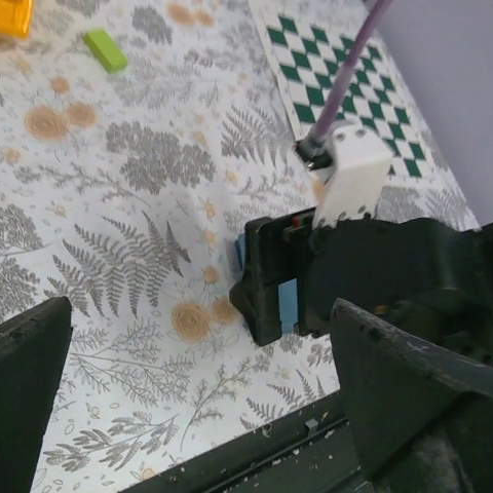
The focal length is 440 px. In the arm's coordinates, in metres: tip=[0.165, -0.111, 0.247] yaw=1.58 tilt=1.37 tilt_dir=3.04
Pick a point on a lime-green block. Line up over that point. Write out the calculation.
Lime-green block: at (100, 41)
Going straight down, the gripper lands at: (49, 398)
Gap right in the picture ≈ -0.010 m, after correcting for the viewing angle (in raw pixels, the point is right of the landing spot)
Gap up in the picture ≈ 0.380 m
Picture right, in the arm's axes = (cos(yaw), sin(yaw)) = (cos(1.58), sin(1.58)) = (-0.009, 1.000)
Picture up, in the arm's axes = (-sin(yaw), cos(yaw)) = (-1.000, -0.009)
Move = gap right × picture right + gap up × picture up = -0.010 × (-0.009, 1.000) + 0.380 × (-1.000, -0.009) = (-0.380, -0.013) m
Target = tip + move = (0.165, -0.111) + (-0.380, -0.013) = (-0.215, -0.124) m
Length of the move = √((-0.380)² + (-0.013)²) = 0.380 m
Lined up already (within 0.02 m)? 0.380 ≥ 0.02, so no
